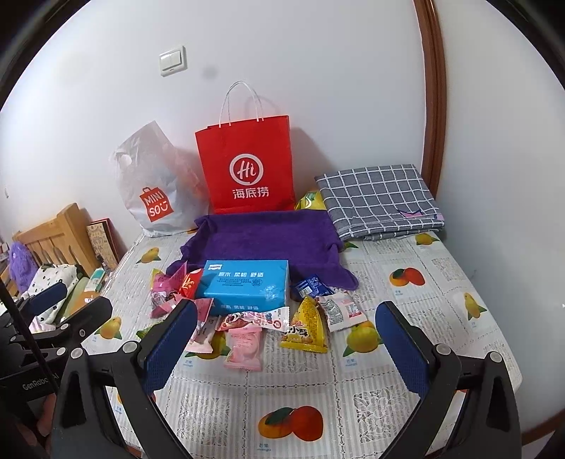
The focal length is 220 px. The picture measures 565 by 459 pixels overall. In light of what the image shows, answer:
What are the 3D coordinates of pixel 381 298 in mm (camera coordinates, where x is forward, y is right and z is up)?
(360, 173, -107)

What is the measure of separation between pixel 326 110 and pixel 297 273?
468mm

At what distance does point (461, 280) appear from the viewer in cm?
35.5

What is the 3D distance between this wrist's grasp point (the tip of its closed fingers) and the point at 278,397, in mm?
207

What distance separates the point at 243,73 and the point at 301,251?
20.29 inches

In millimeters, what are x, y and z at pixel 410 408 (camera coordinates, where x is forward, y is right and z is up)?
(193, 169, -230)

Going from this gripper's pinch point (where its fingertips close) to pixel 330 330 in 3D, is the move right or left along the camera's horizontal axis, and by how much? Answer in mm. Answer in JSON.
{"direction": "right", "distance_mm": 66}

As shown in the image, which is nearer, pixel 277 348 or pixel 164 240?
pixel 277 348

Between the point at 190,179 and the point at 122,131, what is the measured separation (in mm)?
368

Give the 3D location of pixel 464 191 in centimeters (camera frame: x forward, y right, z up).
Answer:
(47.9, 53.0, 14.6)

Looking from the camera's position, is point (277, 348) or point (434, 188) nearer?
point (277, 348)

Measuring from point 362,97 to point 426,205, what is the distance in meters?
0.371

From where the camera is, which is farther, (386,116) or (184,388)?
(386,116)

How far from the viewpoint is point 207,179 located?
526mm

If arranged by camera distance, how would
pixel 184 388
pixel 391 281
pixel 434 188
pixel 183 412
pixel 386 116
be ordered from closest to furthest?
pixel 183 412
pixel 184 388
pixel 391 281
pixel 386 116
pixel 434 188

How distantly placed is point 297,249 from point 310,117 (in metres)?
0.384

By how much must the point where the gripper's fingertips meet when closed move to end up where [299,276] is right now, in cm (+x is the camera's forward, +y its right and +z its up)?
(27.6, 2.2, -3.2)

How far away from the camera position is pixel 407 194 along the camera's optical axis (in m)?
0.566

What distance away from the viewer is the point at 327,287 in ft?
1.259

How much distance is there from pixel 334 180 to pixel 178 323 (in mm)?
576

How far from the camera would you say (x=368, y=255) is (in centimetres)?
46.0

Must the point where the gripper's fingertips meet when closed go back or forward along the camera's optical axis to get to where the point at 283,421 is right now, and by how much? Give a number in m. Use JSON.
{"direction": "forward", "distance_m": 0.080}

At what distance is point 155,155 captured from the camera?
432 millimetres

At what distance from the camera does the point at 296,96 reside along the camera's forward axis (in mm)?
517

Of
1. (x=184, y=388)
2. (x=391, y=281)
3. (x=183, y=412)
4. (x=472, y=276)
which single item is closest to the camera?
(x=183, y=412)

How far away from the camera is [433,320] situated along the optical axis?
0.301 meters

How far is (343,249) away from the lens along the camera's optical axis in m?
0.476
